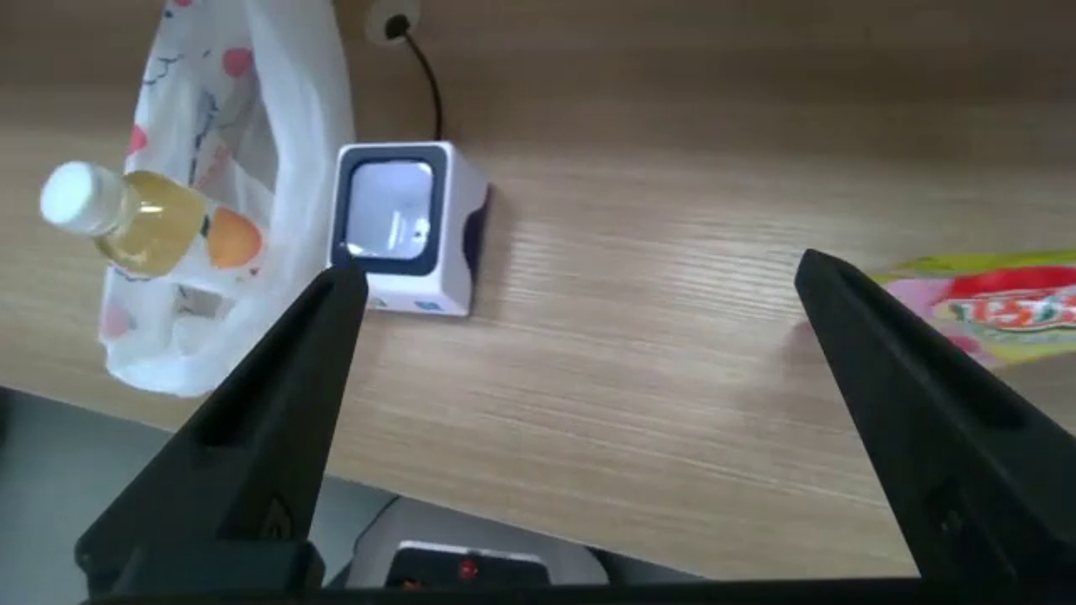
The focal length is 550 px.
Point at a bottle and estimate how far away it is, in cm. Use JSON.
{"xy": [165, 234], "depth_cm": 33.2}
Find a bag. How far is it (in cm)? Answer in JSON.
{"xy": [241, 131], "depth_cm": 48.9}
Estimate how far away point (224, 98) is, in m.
0.482
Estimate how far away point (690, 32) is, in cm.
42.2
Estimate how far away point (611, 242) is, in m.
0.398
